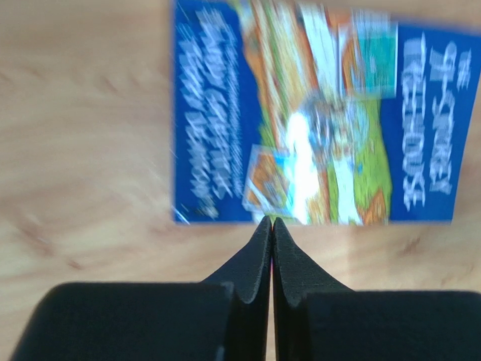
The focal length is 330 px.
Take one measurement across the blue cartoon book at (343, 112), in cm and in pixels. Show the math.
Real span: about 22.0 cm
Endpoints: (174, 111), (471, 113)
Apparent span = sqrt((471 - 174)^2 + (113 - 111)^2) = 297 px
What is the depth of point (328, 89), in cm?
21.9
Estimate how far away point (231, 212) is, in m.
0.234
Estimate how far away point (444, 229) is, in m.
0.279
